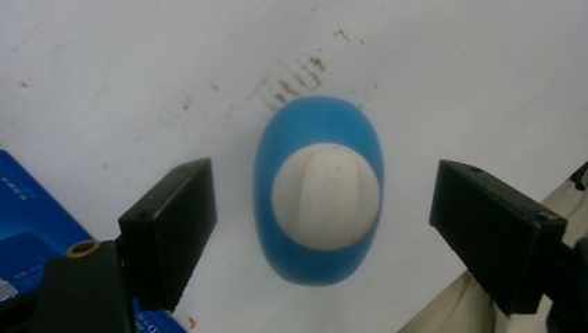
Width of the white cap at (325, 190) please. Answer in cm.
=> 3.1 centimeters
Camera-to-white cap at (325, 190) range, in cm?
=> 7.9 centimeters
